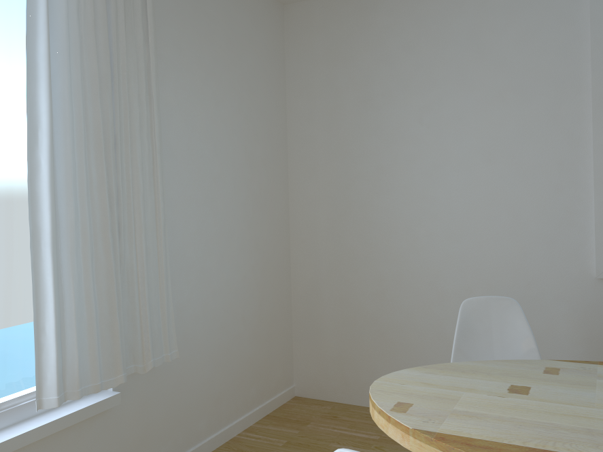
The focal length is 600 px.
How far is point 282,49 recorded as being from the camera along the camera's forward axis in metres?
4.07

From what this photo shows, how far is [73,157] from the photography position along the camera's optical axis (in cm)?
234

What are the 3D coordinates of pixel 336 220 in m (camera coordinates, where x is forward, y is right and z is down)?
(4.00, 0.23, -0.04)

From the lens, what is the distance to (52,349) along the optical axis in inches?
89.6

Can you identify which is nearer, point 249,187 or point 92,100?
point 92,100

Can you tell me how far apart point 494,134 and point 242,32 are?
5.32 feet

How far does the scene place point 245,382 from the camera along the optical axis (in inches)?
144

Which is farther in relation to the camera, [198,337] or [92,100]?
[198,337]

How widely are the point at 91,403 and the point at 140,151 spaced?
1098 mm

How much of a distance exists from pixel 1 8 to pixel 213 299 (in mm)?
1789

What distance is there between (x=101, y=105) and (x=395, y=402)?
1.66 m

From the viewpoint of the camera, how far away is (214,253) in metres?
3.36

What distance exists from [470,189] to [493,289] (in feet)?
1.96

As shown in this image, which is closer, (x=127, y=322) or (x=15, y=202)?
(x=15, y=202)

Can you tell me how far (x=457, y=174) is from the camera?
11.9 feet

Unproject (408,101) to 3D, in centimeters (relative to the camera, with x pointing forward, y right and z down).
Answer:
(373, 66, -77)

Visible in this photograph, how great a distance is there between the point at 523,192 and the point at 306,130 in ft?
4.72

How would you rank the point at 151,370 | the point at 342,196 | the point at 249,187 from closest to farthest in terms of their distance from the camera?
the point at 151,370 < the point at 249,187 < the point at 342,196

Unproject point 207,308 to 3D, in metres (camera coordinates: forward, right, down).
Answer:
(3.31, -0.51, 0.45)

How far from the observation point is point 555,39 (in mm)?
3334

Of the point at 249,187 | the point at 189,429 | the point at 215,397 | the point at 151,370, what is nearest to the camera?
the point at 151,370

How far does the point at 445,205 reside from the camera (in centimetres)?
367

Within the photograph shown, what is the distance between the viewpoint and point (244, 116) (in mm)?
3636
